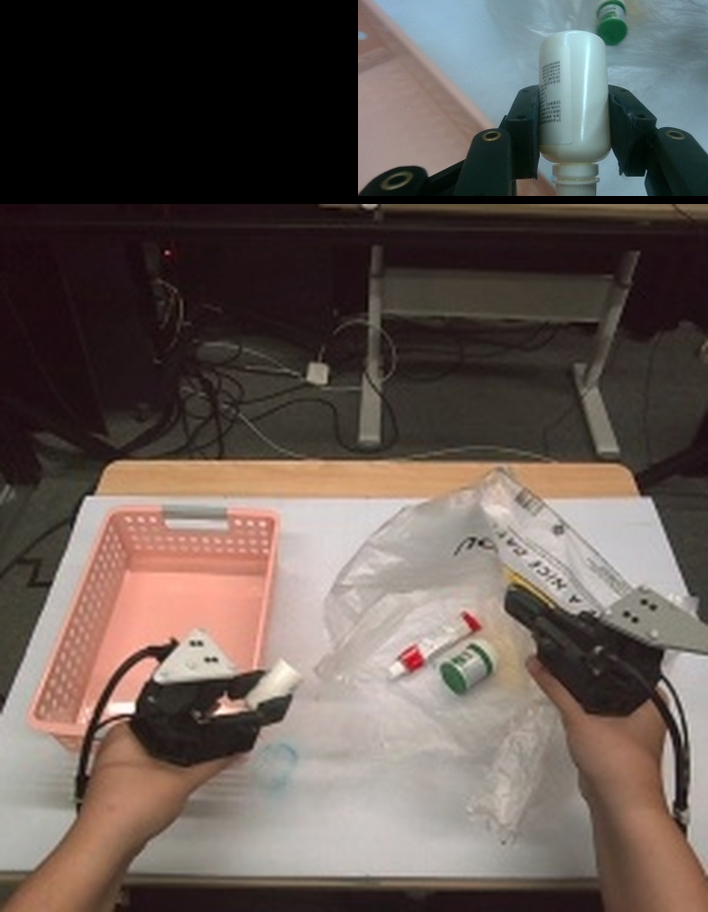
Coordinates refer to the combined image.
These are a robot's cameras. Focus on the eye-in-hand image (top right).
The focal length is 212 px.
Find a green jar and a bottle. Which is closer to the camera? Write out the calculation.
Green jar: at (613, 19), depth ≈ 26.1 cm
Bottle: at (574, 92), depth ≈ 7.7 cm
Depths: 7.7 < 26.1
Closer to the camera: bottle
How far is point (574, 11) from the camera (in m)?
0.318
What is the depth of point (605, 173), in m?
0.201
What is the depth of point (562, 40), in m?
0.082
